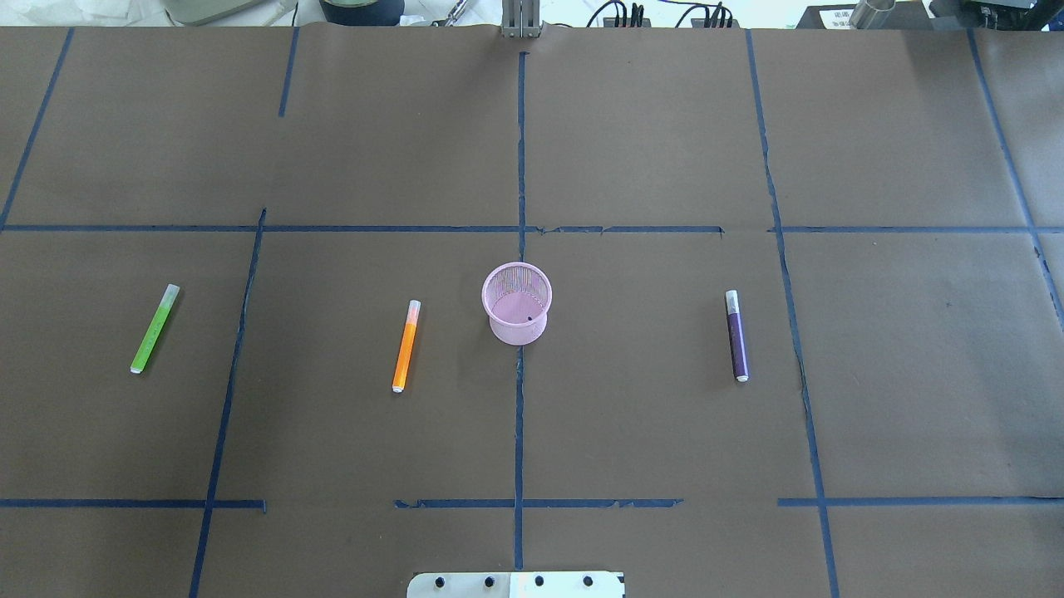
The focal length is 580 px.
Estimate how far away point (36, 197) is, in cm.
90.1
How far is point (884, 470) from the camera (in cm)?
77.9
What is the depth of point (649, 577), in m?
0.728
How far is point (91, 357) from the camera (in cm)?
82.1
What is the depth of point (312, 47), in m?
1.016
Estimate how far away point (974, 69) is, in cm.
102.1
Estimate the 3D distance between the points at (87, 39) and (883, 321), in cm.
140.0
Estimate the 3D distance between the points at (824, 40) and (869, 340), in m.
0.555
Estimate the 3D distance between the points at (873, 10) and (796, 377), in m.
0.736
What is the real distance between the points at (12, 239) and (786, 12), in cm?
144.2
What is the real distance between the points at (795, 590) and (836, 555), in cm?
7.1
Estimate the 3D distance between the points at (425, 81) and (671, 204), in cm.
46.7
